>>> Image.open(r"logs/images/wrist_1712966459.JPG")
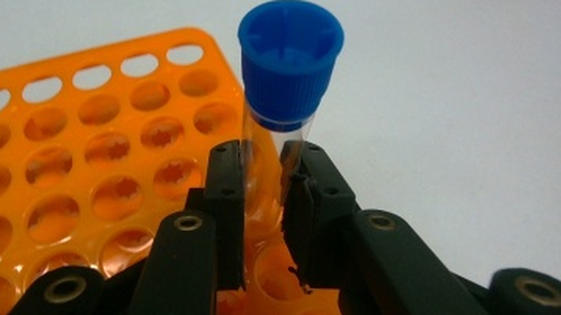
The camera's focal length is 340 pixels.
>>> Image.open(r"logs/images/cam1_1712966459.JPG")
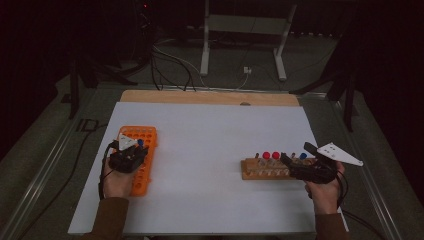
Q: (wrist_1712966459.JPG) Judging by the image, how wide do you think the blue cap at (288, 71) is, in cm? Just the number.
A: 1.3
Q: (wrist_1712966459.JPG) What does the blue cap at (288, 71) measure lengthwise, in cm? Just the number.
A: 2.0
